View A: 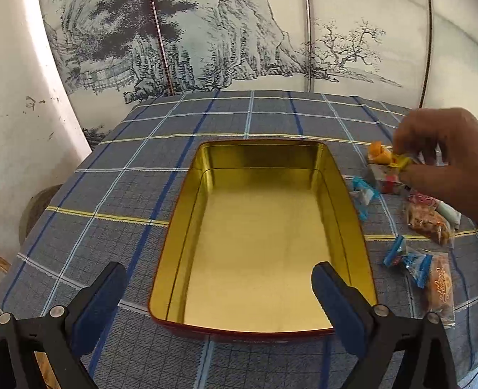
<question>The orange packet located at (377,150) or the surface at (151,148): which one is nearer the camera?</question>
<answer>The orange packet located at (377,150).</answer>
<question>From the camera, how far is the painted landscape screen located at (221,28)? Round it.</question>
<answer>Approximately 56 cm.</answer>
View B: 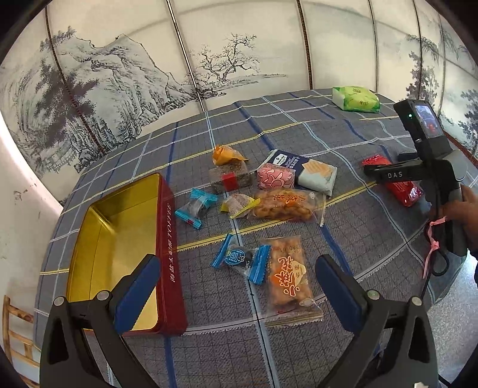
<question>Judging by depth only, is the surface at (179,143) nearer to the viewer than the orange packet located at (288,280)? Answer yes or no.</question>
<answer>No.</answer>
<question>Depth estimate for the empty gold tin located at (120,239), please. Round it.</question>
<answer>Approximately 27 cm.</answer>
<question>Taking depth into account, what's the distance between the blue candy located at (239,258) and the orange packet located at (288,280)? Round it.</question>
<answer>Approximately 6 cm.</answer>
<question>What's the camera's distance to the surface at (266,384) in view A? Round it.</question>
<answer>Approximately 13 cm.</answer>
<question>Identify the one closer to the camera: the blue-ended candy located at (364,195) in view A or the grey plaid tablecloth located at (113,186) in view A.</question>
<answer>The blue-ended candy.</answer>
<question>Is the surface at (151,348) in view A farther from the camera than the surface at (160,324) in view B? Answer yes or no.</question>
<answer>Yes.</answer>
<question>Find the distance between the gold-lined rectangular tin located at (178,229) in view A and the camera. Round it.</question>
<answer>Approximately 22 cm.</answer>
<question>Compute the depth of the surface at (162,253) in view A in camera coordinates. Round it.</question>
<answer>Approximately 17 cm.</answer>
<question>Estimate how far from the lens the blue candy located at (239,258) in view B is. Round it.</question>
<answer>Approximately 18 cm.</answer>
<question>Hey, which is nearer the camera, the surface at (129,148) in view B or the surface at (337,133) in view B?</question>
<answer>The surface at (337,133) in view B.</answer>
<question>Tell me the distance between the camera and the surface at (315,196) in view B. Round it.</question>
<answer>Approximately 23 cm.</answer>
